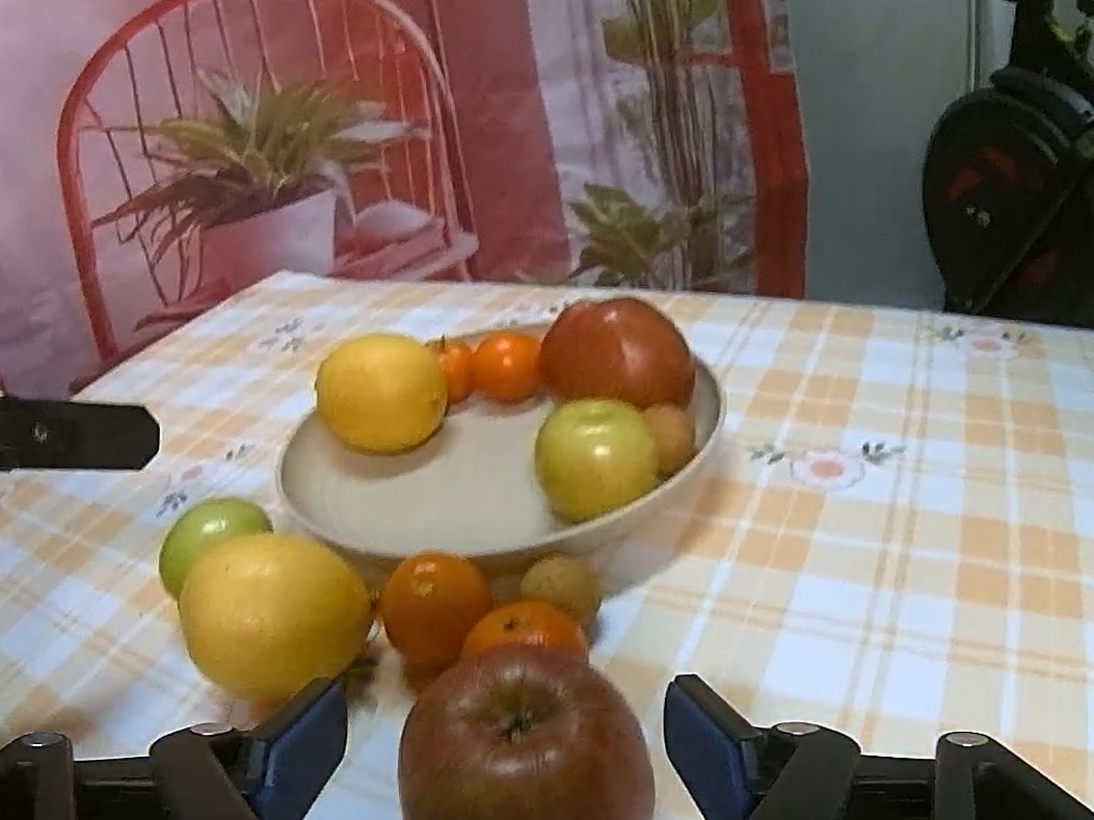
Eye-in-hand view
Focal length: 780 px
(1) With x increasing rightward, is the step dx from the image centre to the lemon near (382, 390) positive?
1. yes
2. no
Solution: 2
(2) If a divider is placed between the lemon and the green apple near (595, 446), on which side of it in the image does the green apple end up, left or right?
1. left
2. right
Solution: 2
